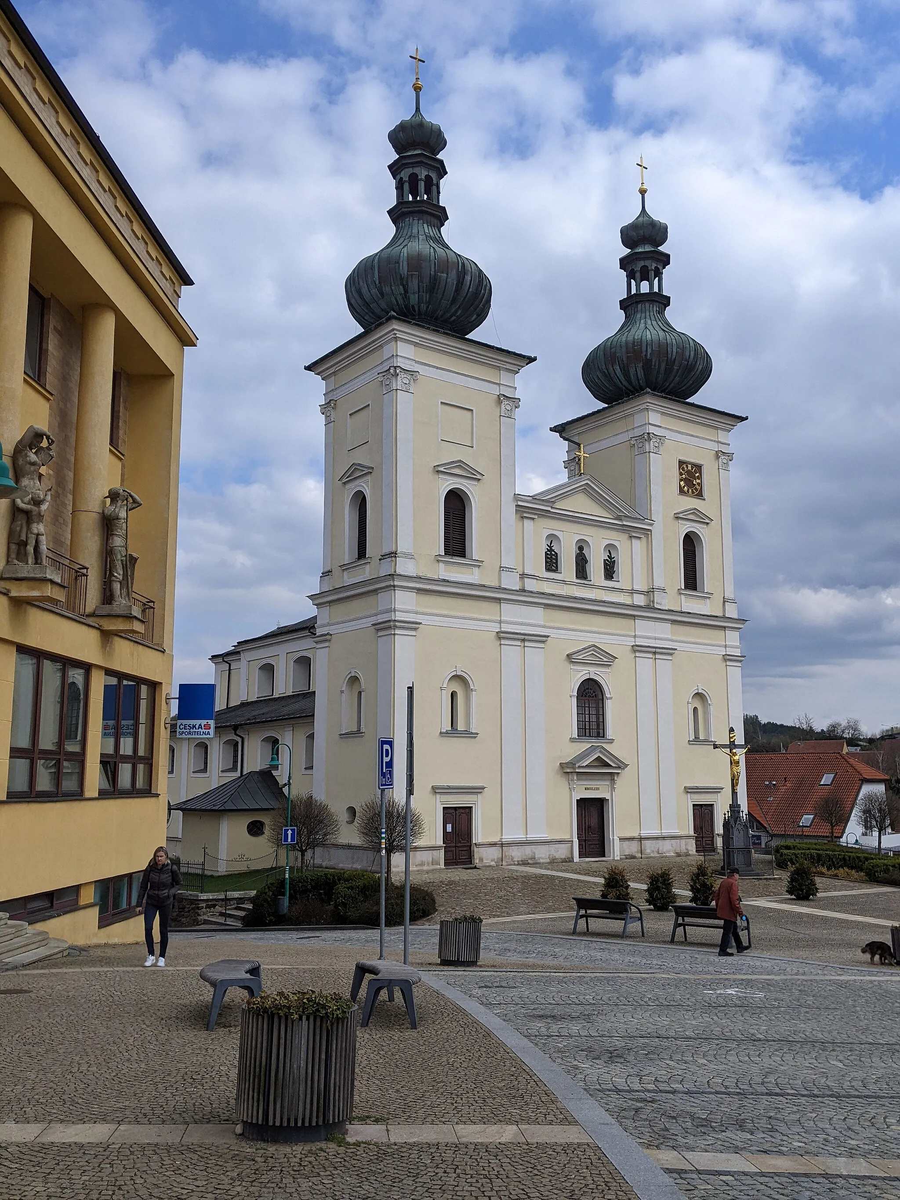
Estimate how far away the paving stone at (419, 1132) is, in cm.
638.7
